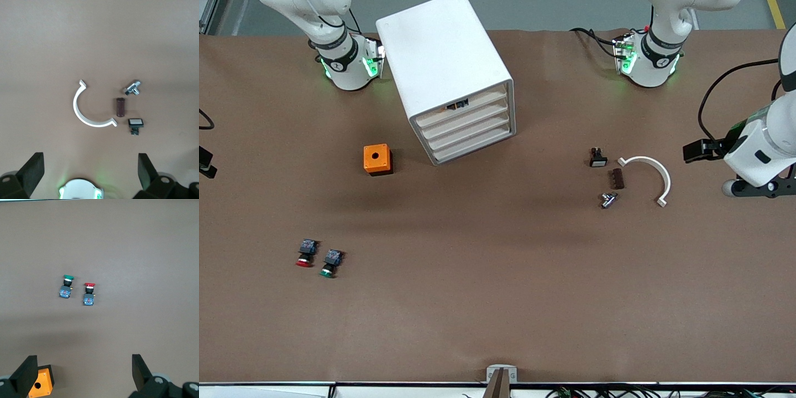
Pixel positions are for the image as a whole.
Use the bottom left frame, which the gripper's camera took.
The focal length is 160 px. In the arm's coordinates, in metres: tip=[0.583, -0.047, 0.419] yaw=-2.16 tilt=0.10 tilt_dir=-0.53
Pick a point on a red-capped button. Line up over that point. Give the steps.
Red-capped button: pixel (89, 292)
Where the gripper would land: (92, 313)
Error right in the image ≈ -0.009 m
Error up in the image ≈ 0.076 m
Image right, in the arm's axes = (cos(yaw), sin(yaw)) = (cos(-2.16), sin(-2.16)) = (-0.556, -0.831)
Image up, in the arm's axes = (-sin(yaw), cos(yaw)) = (0.831, -0.556)
Move = error right × image right + error up × image up = -0.009 × (-0.556, -0.831) + 0.076 × (0.831, -0.556) = (0.068, -0.035) m
Goal = tip + move = (0.583, -0.047) + (0.068, -0.035) = (0.651, -0.082) m
Length of the move = √(0.068² + (-0.035)²) = 0.076 m
Lined up before the move (within 0.02 m)? 0.076 ≥ 0.02, so no
